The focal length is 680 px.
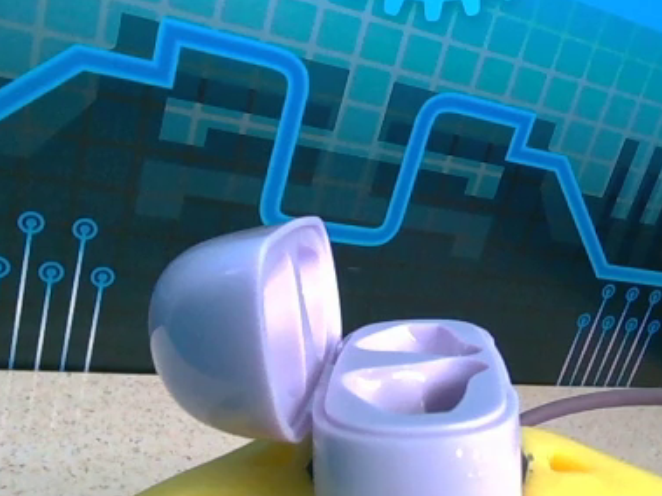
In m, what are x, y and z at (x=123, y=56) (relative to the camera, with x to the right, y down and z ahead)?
(-0.148, -0.138, 0.503)

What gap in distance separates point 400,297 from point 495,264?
10.4 centimetres

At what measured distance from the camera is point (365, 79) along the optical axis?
0.560m

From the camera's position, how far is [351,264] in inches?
24.77

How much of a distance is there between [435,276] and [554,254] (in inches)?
5.38

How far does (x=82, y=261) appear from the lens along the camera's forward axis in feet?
1.829

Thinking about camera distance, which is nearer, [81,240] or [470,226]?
[81,240]

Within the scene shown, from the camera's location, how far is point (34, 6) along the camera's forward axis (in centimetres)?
47.5

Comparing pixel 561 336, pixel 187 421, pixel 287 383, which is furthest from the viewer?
pixel 561 336

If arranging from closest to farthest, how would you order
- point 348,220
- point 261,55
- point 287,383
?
1. point 287,383
2. point 261,55
3. point 348,220

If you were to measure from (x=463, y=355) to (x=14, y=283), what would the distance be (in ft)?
1.761

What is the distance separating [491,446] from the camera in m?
0.060

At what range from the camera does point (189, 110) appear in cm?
53.2

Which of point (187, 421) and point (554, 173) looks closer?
point (187, 421)

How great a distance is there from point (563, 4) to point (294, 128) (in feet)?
0.872

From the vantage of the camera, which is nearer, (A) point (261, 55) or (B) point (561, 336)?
(A) point (261, 55)

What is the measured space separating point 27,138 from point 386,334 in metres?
0.489

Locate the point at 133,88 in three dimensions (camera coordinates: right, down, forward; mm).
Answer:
(-143, -118, 514)

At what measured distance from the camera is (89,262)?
559 mm

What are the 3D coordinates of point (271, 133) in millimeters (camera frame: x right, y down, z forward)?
(-47, -93, 557)

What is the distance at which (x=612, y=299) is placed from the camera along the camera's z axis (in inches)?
29.28

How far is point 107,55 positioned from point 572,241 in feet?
1.555

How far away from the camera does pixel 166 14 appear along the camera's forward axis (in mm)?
499
